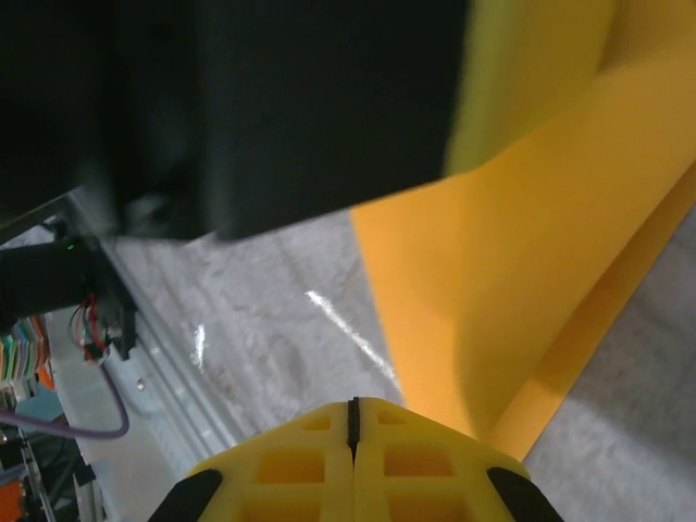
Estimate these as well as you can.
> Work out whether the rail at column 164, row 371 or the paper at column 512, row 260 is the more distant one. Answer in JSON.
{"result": "rail"}
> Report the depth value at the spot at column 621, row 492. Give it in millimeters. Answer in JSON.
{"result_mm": 94}
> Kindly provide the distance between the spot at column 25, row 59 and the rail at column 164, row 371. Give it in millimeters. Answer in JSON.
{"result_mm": 304}
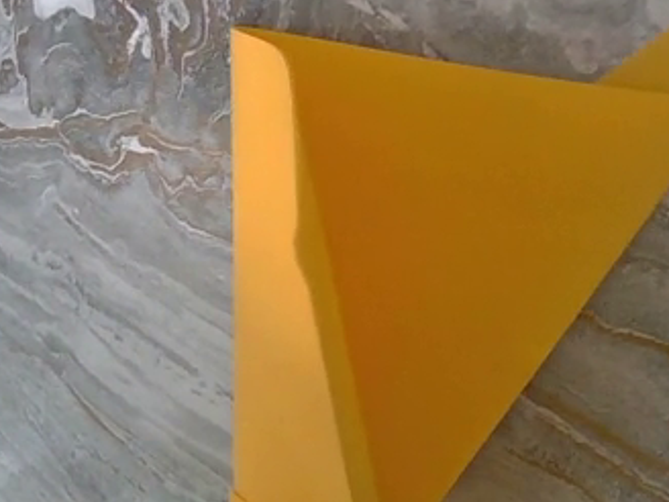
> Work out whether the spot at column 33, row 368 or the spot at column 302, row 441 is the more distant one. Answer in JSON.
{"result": "spot at column 33, row 368"}
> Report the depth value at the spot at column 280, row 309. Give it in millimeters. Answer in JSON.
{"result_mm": 156}
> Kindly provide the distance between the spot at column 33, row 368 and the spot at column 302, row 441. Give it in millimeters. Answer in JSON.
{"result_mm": 107}
